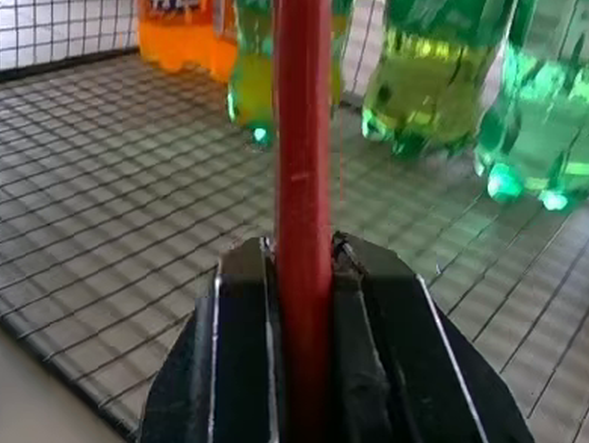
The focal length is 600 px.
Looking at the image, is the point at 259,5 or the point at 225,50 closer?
the point at 259,5

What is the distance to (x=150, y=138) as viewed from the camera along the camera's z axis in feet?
0.97

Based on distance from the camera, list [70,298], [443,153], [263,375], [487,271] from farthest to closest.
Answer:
[443,153] > [487,271] > [70,298] > [263,375]

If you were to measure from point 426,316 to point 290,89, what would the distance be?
31 mm

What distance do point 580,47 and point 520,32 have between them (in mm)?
27

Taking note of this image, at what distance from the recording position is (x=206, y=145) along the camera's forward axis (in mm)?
299

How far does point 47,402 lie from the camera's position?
0.16 m

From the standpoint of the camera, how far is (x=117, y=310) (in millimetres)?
191

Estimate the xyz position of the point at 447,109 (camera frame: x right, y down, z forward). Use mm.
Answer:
(73, -54, 293)

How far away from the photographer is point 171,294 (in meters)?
0.20

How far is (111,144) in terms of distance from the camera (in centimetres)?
28.6

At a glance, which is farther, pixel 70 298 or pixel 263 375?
pixel 70 298

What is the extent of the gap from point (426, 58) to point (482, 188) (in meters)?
0.07

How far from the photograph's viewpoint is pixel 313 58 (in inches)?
2.74

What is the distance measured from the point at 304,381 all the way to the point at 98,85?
0.32 meters

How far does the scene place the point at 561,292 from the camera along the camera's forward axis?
0.24 meters

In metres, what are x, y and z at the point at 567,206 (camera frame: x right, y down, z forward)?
(0.125, -0.007, 0.286)

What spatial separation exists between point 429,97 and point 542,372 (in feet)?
0.47

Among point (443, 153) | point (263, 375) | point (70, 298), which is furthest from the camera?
point (443, 153)

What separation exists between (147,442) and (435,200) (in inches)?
9.71

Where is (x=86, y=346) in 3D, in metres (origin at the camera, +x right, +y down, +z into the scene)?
(-0.063, 0.038, 0.176)

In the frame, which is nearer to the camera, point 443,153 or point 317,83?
point 317,83

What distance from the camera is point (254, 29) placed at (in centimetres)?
28.2
